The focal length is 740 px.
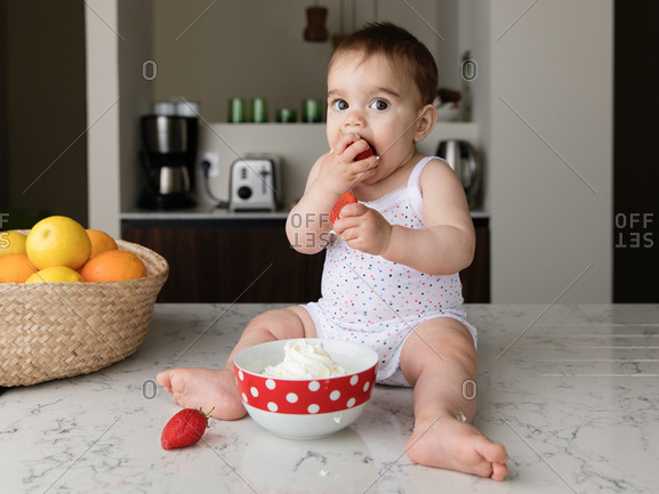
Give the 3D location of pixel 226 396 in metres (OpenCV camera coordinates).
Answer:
(-0.11, 0.16, 0.79)

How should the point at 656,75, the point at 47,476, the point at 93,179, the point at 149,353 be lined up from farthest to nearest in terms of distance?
the point at 656,75 > the point at 93,179 > the point at 149,353 > the point at 47,476

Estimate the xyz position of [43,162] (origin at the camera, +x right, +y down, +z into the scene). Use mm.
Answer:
(-1300, -385, 3343)

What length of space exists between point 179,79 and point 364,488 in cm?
416

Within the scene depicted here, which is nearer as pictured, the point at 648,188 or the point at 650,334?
the point at 650,334

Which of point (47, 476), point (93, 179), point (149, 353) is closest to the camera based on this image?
point (47, 476)

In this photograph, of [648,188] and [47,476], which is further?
[648,188]

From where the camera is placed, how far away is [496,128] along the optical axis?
8.88 feet

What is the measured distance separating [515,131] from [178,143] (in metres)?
1.29

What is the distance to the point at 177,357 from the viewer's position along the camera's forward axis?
102 centimetres

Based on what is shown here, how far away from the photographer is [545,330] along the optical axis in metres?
1.18

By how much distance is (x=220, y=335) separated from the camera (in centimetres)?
114

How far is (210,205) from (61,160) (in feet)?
2.54

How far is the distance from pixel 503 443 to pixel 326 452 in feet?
0.57

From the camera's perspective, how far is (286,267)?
2665mm

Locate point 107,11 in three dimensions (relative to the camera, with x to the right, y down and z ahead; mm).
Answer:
(-815, -865, 2700)

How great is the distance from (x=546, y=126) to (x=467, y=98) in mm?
543

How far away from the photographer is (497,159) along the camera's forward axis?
2.70 metres

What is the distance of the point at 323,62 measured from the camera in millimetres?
4570

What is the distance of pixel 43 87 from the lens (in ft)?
11.0

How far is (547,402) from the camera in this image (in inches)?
33.0

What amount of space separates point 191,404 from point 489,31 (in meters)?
2.24
